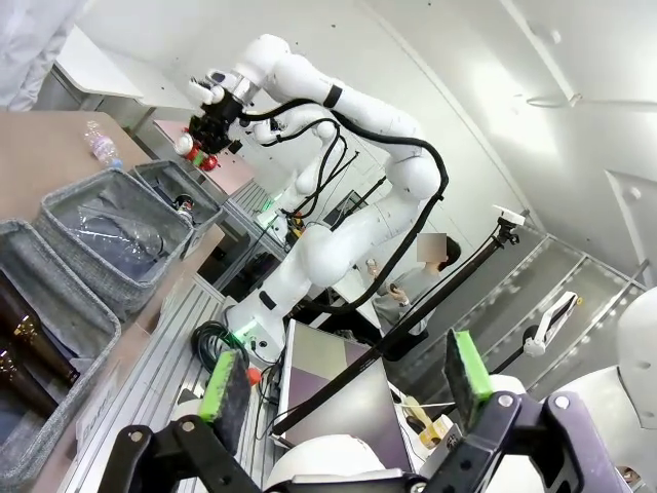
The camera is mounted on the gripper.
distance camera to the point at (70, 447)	30.0 centimetres
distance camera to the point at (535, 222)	343.0 centimetres
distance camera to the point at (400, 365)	330.9 centimetres
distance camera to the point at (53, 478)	25.4 centimetres
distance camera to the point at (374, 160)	304.5 centimetres
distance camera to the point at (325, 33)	277.6 centimetres
